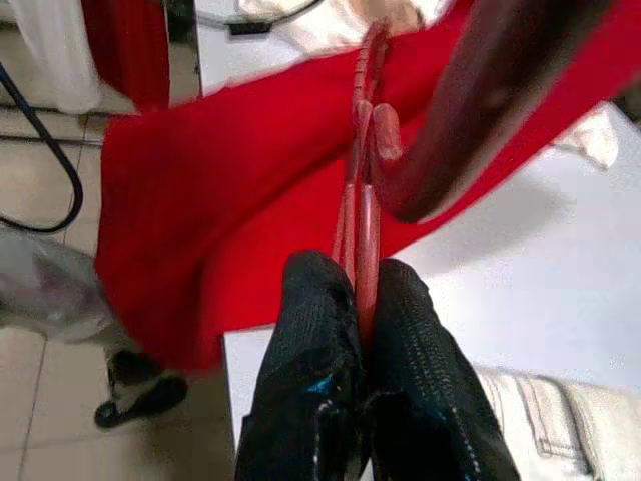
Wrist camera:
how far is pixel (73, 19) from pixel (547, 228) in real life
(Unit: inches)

roughly 41 in

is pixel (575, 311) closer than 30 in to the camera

yes

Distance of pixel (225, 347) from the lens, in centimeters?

roughly 27 cm

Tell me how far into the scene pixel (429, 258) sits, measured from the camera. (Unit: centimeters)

roughly 36 cm

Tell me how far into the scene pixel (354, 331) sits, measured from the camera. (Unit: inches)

roughly 3 in

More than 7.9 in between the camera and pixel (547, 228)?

yes

